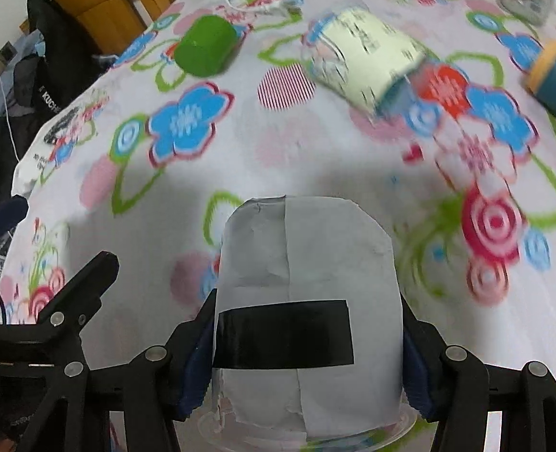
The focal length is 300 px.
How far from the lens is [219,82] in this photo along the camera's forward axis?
257mm

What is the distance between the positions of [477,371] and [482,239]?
4.79 inches

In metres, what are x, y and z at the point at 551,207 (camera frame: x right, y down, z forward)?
(0.193, -0.012, 0.142)

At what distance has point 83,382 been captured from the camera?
2.38 inches

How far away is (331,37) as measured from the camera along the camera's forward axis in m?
0.163

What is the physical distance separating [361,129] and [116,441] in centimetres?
30.0

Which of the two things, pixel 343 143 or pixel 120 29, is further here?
pixel 120 29

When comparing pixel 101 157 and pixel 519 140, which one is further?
pixel 101 157

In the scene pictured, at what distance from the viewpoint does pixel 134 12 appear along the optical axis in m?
0.590

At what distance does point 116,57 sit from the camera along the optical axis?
0.741 m

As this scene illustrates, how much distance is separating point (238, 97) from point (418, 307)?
0.218 meters

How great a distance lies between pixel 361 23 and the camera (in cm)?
15.4

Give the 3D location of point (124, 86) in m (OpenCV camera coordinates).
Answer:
(-0.198, -0.172, 0.307)

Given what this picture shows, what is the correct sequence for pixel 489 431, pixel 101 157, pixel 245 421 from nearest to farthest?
pixel 245 421, pixel 489 431, pixel 101 157

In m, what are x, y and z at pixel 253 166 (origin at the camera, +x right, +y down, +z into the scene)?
(-0.018, -0.043, 0.210)

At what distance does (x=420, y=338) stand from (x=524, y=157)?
0.184 m

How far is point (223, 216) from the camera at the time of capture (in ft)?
0.659

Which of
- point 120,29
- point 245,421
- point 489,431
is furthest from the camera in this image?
point 120,29

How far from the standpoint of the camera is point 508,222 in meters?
0.150

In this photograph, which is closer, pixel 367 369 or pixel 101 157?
pixel 367 369

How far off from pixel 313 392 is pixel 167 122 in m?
0.256

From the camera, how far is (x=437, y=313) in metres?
0.145
